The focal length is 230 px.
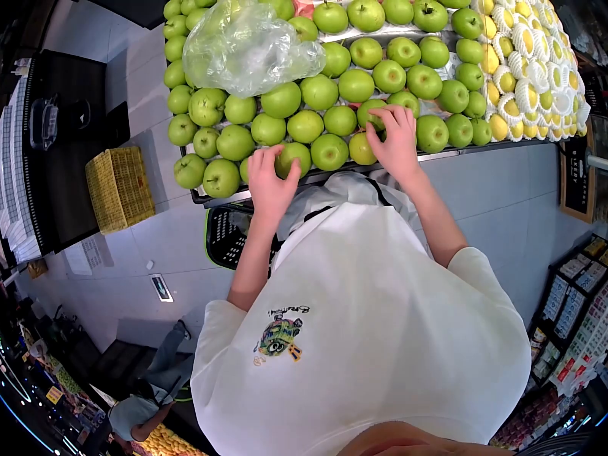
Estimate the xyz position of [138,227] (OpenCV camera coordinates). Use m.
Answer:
(-1.475, 0.022, 1.697)

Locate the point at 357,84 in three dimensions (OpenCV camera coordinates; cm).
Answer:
(10.6, -28.3, 39.1)

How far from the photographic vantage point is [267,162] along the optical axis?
0.40 meters

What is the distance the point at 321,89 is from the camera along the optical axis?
39.3 cm

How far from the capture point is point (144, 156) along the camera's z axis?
1.45 meters

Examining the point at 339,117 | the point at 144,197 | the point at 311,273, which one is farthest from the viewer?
the point at 144,197

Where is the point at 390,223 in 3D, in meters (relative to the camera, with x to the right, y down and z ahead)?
(0.141, -0.007, 0.366)

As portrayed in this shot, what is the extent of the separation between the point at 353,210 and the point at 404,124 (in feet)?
0.59

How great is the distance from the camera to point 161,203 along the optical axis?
59.66 inches

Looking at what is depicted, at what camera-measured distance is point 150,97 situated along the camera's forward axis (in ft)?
4.25

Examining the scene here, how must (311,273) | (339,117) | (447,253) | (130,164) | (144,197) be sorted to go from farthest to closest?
(144,197) → (130,164) → (339,117) → (447,253) → (311,273)

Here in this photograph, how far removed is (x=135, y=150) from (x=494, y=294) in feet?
6.62

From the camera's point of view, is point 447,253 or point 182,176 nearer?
point 447,253

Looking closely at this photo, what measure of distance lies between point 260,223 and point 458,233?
0.38 metres

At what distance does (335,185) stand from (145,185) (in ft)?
5.28

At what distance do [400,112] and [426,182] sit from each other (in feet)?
0.45

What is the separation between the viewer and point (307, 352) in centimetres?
22.0

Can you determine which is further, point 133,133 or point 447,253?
point 133,133

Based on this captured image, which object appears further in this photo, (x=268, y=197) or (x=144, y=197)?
(x=144, y=197)

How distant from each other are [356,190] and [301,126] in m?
0.18

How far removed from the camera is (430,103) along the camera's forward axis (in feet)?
1.51

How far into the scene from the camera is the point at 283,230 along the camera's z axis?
21.35 inches

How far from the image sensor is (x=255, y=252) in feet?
1.41
